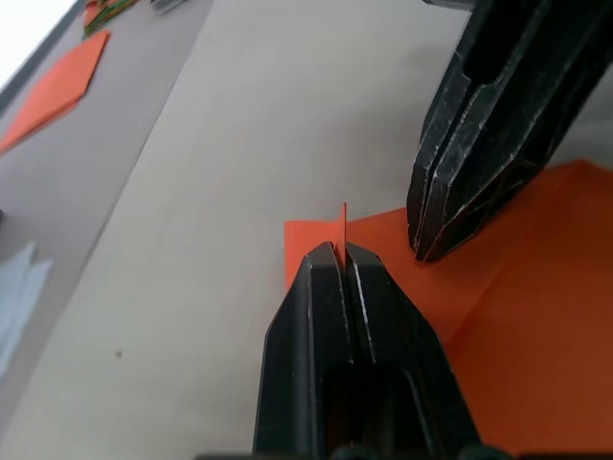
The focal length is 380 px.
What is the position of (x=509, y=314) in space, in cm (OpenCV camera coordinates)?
(4.9, 2.0, 9.0)

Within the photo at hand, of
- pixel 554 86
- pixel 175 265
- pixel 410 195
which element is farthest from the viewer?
pixel 175 265

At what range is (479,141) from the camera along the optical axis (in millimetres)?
86

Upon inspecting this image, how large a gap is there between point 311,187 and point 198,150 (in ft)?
0.27

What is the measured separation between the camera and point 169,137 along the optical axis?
0.690 ft

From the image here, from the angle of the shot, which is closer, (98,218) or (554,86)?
(554,86)

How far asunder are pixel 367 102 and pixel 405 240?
5.8 cm

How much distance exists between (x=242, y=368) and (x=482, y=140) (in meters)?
0.09

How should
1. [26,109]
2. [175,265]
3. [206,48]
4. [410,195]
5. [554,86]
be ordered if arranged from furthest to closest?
[26,109] → [206,48] → [175,265] → [410,195] → [554,86]

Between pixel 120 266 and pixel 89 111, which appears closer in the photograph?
pixel 120 266

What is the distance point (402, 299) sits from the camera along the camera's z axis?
0.233 feet

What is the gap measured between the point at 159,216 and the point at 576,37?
0.536 feet

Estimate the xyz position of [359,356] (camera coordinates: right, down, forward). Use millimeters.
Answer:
(9, 21, 62)

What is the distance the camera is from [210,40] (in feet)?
0.82

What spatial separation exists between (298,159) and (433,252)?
0.07m

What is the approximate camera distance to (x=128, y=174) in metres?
0.21

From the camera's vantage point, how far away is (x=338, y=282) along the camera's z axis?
0.236 feet

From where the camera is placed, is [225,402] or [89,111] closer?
[225,402]

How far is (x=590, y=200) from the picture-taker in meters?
0.09

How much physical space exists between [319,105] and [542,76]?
9.2 centimetres

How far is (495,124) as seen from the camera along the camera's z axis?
0.08m

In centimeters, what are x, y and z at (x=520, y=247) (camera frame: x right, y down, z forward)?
(5.4, 0.5, 9.5)

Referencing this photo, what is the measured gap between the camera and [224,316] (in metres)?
0.13
